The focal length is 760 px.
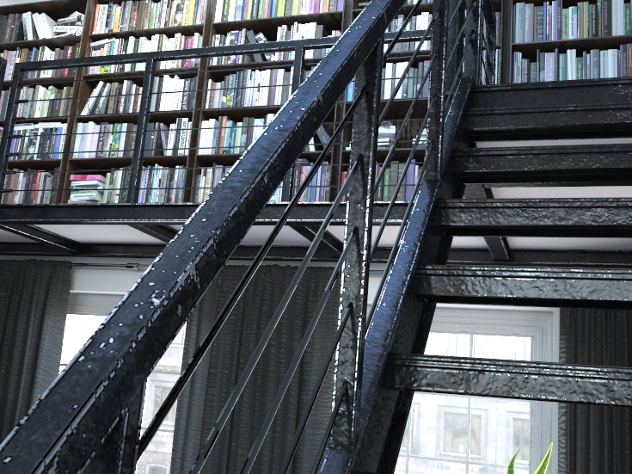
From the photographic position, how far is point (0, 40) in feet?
17.2

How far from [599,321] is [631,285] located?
8.83 feet

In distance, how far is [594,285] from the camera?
1.30 metres

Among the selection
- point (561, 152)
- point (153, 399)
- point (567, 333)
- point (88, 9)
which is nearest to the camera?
point (561, 152)

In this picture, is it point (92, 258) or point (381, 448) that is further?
point (92, 258)

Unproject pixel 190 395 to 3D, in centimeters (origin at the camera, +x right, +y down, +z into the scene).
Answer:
(-72, 91, 437)

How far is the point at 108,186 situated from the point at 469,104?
10.1ft

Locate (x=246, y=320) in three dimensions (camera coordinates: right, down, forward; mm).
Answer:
(-401, 479, 4378)

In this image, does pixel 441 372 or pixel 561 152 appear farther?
pixel 561 152

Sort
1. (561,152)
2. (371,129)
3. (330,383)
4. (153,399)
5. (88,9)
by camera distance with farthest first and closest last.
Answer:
(88,9) → (153,399) → (330,383) → (561,152) → (371,129)

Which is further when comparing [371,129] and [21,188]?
[21,188]

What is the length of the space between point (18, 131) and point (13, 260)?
0.85 m

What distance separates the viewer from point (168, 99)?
4689mm

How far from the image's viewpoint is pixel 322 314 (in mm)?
4224

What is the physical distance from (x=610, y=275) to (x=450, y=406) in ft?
9.84

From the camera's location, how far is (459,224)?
1.58 meters

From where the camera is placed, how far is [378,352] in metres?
1.13

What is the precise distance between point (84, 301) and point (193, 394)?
116 cm

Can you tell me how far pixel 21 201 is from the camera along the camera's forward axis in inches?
191

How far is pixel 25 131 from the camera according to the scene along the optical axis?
496 cm

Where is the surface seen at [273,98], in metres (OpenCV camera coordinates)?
(-0.25, -0.81, 4.46)

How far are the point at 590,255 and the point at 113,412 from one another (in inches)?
149

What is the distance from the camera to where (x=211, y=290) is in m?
4.48
